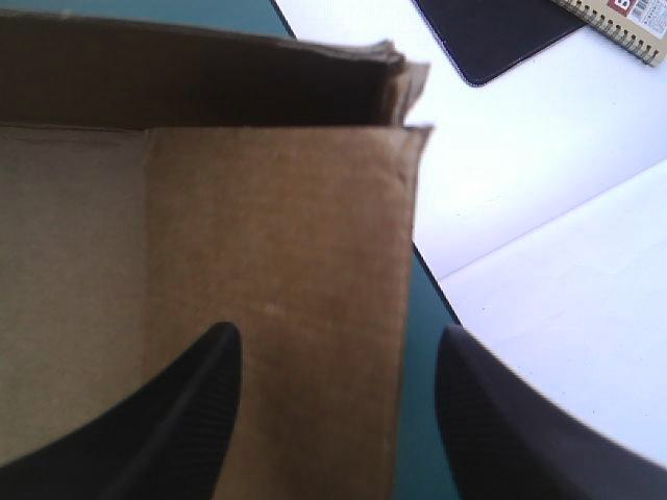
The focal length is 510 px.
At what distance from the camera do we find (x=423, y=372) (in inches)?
9.66

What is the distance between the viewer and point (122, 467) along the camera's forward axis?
2.56 inches

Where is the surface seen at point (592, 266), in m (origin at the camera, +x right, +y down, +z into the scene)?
(0.140, 0.022, 0.280)

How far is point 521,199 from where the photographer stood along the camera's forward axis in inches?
11.76

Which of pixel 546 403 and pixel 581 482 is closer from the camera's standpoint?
pixel 581 482

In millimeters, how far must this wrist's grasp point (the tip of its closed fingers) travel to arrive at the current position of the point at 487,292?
174

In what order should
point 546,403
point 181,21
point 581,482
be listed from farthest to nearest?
1. point 181,21
2. point 546,403
3. point 581,482

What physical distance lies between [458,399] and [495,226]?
205mm

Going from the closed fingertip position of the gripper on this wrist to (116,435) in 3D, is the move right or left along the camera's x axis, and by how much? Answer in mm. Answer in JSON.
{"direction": "left", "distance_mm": 32}

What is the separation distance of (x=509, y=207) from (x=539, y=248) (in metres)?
0.029

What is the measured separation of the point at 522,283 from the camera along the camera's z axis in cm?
27.9

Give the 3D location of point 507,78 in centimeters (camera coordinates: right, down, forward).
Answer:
(10.6, -8.9, 31.3)

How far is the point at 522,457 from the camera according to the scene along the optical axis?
0.239ft

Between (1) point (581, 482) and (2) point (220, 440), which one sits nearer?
(1) point (581, 482)

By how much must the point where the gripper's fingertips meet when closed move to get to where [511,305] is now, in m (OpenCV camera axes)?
(0.094, 0.010, 0.153)

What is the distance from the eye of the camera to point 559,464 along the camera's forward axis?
0.225 feet

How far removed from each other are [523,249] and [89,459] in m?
0.257

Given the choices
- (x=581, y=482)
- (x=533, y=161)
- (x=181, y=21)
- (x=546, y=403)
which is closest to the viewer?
(x=581, y=482)

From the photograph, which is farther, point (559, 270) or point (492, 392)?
point (559, 270)

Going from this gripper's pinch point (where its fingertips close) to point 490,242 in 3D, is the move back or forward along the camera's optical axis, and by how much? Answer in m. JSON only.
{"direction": "forward", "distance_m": 0.169}

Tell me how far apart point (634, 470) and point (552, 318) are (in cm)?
22.3

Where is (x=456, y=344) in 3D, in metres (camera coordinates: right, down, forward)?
(0.026, 0.025, 0.108)

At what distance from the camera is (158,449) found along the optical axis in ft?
0.232

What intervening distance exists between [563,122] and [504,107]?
0.035m

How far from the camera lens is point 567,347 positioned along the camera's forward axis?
0.894 ft

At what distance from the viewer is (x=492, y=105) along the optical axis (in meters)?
0.309

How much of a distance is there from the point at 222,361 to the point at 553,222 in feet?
0.772
